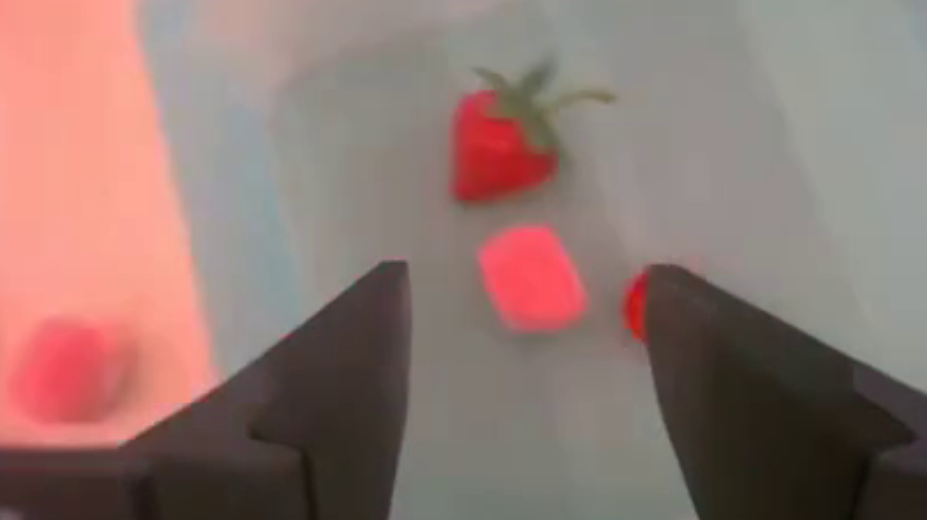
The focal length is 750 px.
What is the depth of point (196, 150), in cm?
24.0
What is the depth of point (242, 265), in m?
0.233
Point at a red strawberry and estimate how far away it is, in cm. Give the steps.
Position in the image: (507, 146)
Endpoints: (469, 95), (557, 165)
Span in pixels = √((557 - 469)² + (165 - 95)²) = 112 px
Physical span ≈ 3.2 cm
Distance from the camera = focal length × physical span / span in pixels = 750 × 3.2 / 112 = 21.4 cm
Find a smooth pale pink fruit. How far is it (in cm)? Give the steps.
Position in the image: (532, 281)
Endpoints: (507, 230), (557, 330)
Span in pixels = √((557 - 507)² + (330 - 230)²) = 112 px
Physical span ≈ 3.1 cm
Distance from the camera = focal length × physical span / span in pixels = 750 × 3.1 / 112 = 20.8 cm
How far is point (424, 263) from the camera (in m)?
0.230
